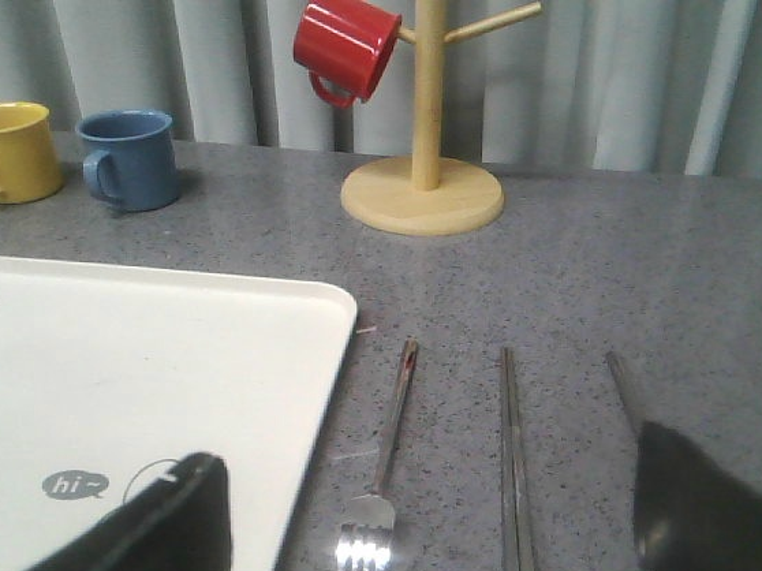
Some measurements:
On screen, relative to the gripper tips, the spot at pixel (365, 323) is higher.
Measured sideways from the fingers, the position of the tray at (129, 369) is 18cm to the left.
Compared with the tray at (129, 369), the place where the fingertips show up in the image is lower.
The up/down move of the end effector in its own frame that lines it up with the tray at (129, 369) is 10cm down.
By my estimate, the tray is 40cm from the camera.
